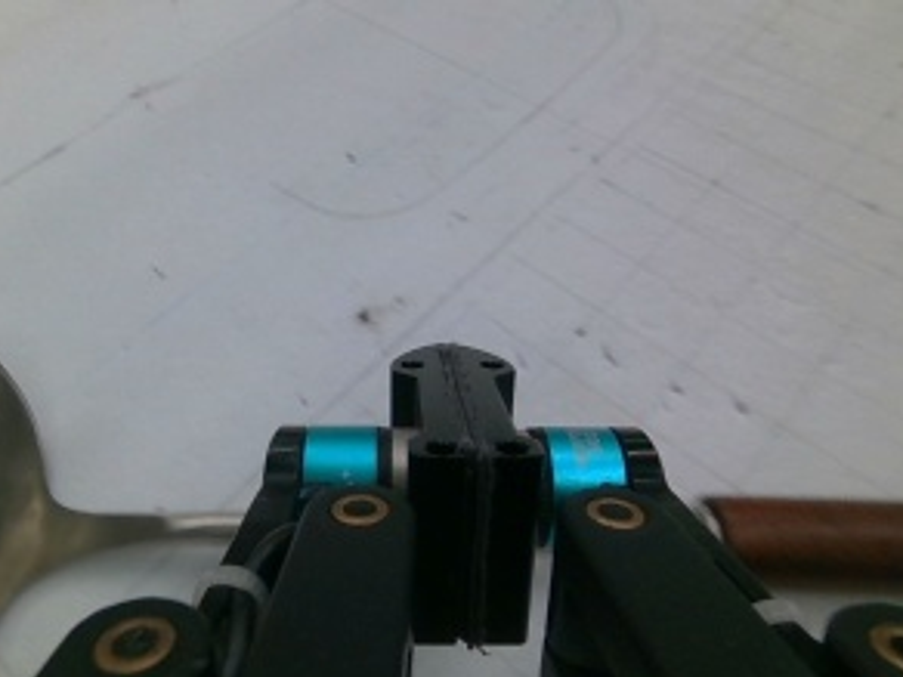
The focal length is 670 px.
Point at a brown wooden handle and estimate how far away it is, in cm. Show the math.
Pixel: (811, 539)
Edges: (868, 579), (872, 502)
Size in the image = √((872 − 868)² + (579 − 502)²) = 77 px
True size ≈ 1.5 cm
Distance from the camera = focal length × true size / size in the image = 670 × 1.5 / 77 = 13.1 cm
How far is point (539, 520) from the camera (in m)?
0.077
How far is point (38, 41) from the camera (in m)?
0.235
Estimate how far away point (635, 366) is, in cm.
15.4
